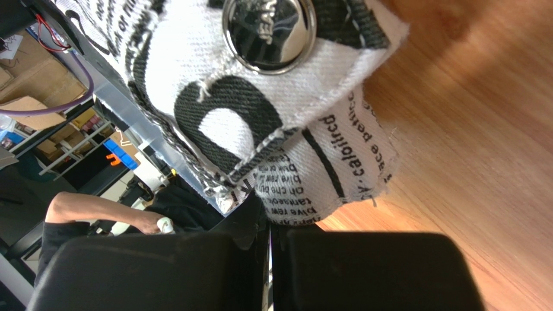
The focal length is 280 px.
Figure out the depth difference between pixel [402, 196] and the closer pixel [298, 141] The additional distance from the camera to pixel [402, 196], beyond pixel [298, 141], is 2.3 inches.
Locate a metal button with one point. [268, 30]
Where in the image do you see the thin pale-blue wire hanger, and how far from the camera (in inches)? This photo doesn't show any thin pale-blue wire hanger.
